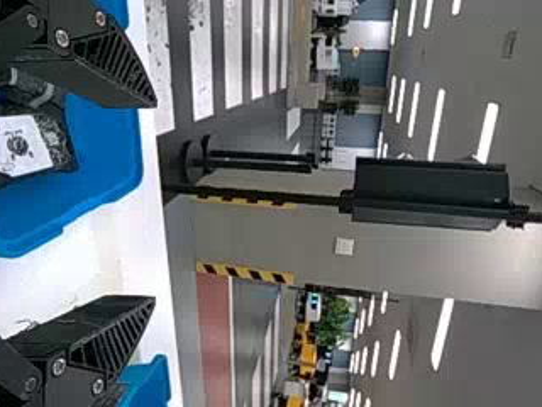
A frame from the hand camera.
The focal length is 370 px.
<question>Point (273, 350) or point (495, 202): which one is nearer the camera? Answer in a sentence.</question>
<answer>Point (495, 202) is nearer the lens.</answer>
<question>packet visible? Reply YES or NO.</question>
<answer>YES.</answer>
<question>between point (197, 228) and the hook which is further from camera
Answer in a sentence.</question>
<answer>I can't spot any hook.</answer>
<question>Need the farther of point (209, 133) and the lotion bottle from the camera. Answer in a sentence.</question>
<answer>I'd need a view that shows the lotion bottle, and this one doesn't.</answer>
